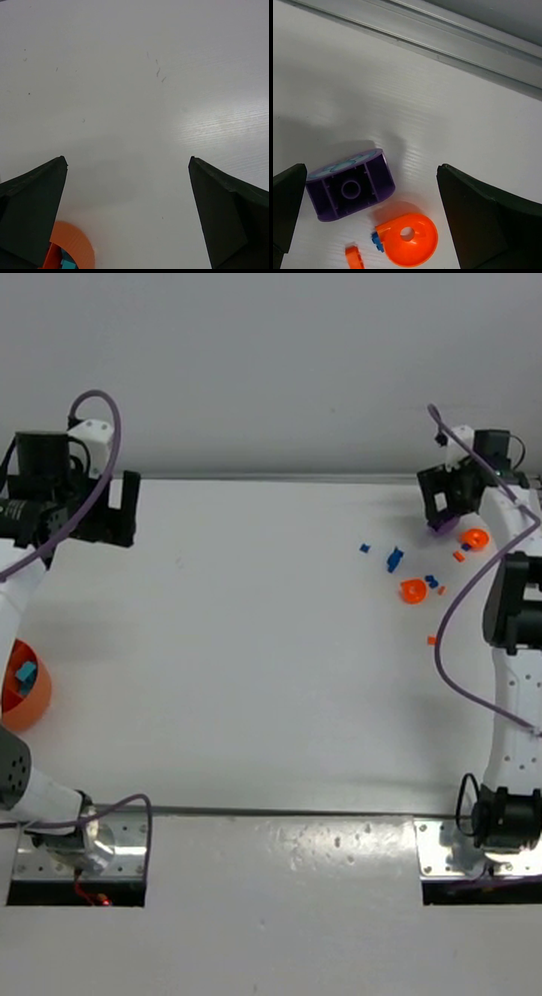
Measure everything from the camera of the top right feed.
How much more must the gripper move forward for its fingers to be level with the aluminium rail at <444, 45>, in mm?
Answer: The aluminium rail at <444, 45>: 107 millimetres.
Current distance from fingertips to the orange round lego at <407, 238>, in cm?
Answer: The orange round lego at <407, 238> is 9.1 centimetres away.
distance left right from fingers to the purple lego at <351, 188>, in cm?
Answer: Should be 1.4 centimetres left.
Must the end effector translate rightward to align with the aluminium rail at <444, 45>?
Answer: Yes.
